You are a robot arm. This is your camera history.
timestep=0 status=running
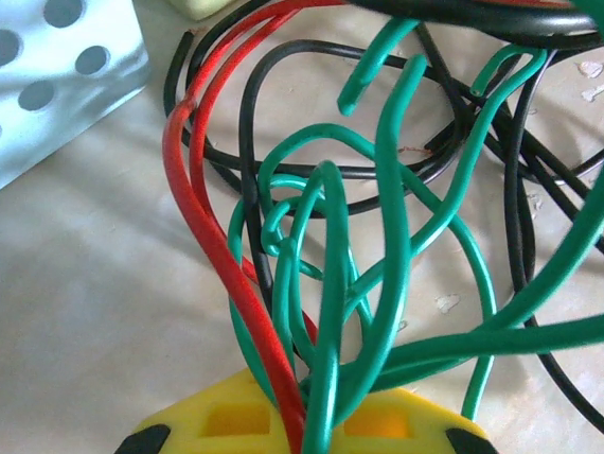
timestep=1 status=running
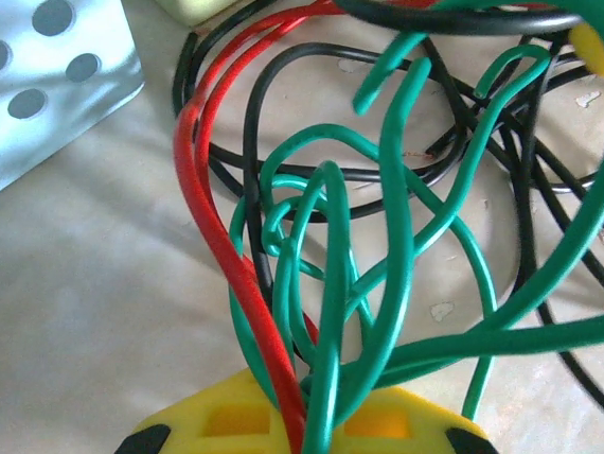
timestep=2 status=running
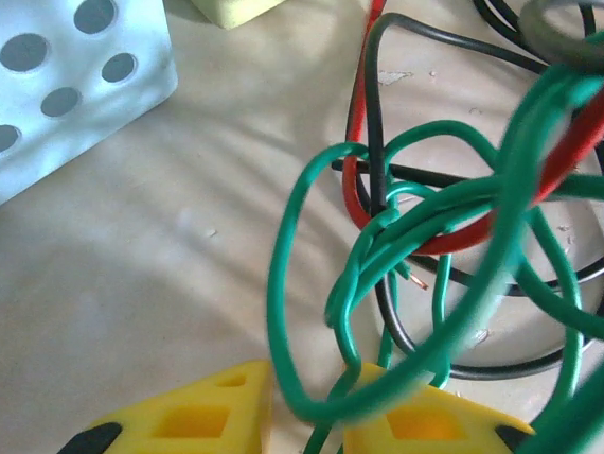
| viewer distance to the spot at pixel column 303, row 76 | 13 centimeters |
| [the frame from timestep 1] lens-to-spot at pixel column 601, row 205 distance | 5 centimeters |
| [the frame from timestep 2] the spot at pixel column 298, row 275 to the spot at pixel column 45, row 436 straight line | 7 centimeters |
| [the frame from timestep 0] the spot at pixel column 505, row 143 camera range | 12 centimeters |
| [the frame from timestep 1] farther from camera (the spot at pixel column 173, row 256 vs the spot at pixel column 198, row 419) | the spot at pixel column 173, row 256 |
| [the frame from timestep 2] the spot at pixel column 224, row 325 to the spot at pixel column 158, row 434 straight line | 4 centimeters |
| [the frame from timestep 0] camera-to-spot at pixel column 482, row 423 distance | 10 centimeters |
